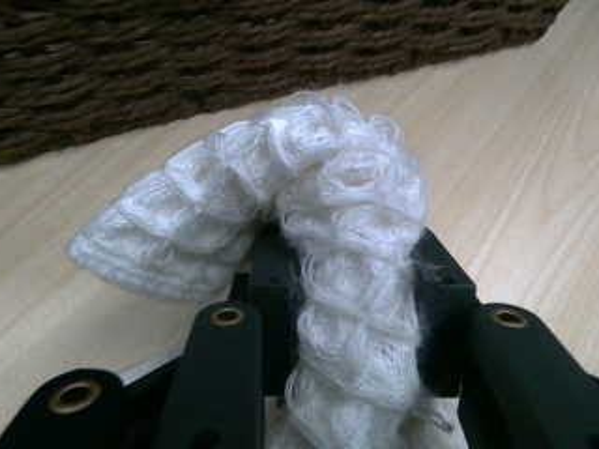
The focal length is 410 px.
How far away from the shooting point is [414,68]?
0.656ft

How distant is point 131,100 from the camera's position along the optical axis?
15.4 centimetres

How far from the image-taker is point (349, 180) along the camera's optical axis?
7.8cm

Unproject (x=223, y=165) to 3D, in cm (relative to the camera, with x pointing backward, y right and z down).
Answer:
(-8.2, -1.5, -1.2)

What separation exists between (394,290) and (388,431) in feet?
0.084

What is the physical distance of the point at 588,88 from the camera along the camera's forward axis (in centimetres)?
20.6

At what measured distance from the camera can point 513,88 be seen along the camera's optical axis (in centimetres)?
20.1

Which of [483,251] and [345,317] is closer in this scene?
[345,317]

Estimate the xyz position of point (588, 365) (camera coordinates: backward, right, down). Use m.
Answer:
(-0.142, 0.103, 0.051)

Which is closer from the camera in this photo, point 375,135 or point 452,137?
point 375,135

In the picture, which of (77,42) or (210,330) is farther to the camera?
(77,42)

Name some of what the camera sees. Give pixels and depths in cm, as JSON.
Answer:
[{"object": "cloth", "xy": [332, 246], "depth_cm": 7.8}]

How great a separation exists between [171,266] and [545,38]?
23.9 cm

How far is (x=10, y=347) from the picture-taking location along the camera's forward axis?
128mm

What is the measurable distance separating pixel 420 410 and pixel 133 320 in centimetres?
9.7

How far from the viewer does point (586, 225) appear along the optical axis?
16.8 cm

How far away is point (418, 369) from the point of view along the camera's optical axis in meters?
0.077

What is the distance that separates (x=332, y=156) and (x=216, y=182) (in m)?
0.024
